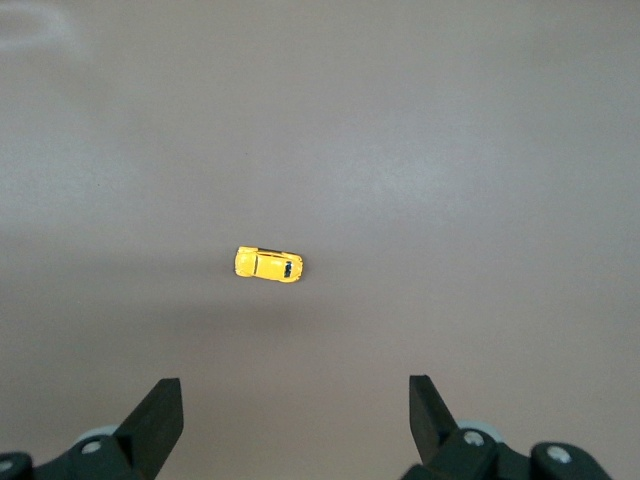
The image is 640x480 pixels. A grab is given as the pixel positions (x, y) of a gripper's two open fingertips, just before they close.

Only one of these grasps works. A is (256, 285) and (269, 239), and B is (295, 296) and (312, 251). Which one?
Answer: A

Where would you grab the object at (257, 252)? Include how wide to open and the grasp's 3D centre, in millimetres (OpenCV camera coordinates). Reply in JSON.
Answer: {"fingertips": [[267, 282], [272, 244]], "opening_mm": 60, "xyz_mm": [-82, 35, 609]}

